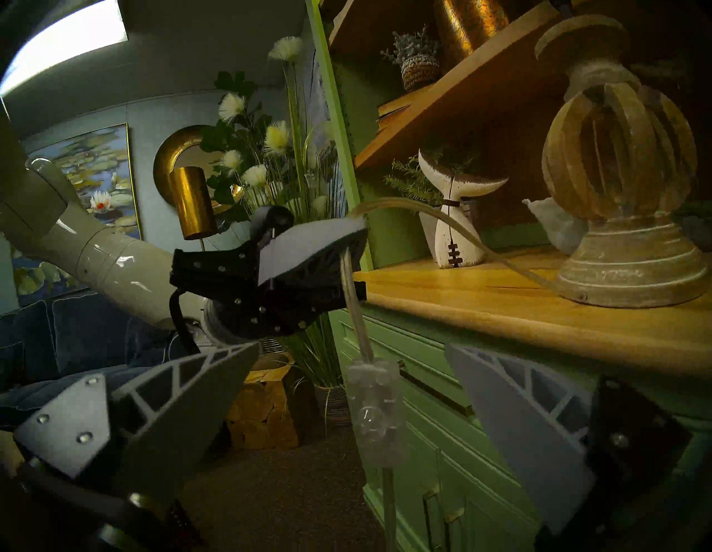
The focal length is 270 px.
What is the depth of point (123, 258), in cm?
28.5
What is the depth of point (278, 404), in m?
1.18
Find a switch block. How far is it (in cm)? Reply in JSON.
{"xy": [379, 412], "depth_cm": 12.4}
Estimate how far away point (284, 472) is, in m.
1.04
